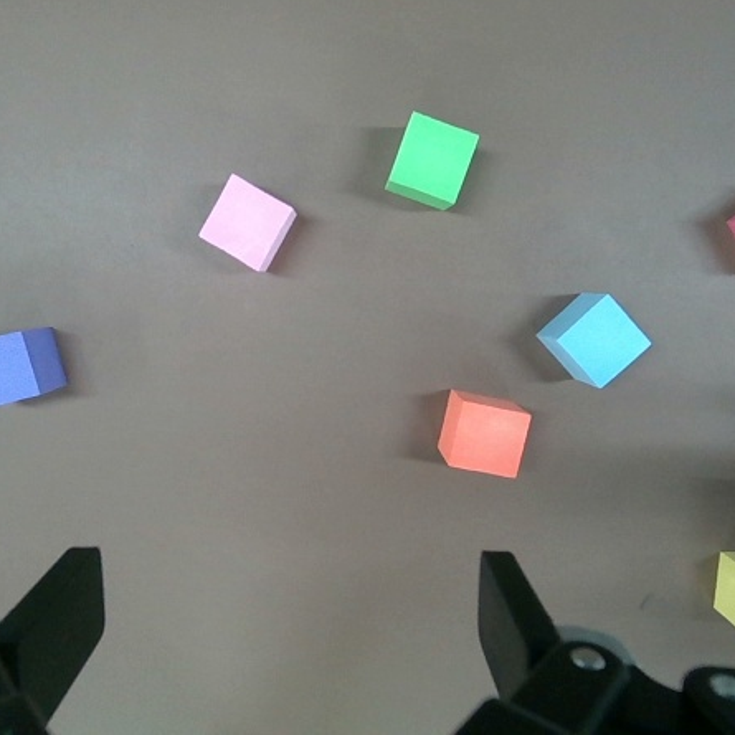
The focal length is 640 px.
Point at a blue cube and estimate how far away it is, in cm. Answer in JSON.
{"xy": [12, 367], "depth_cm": 57.1}
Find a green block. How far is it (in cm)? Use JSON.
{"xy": [433, 157], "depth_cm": 54.4}
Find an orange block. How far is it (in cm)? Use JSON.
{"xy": [484, 428], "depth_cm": 56.6}
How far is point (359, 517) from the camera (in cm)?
64.0
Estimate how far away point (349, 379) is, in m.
0.625
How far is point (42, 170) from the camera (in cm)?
60.8
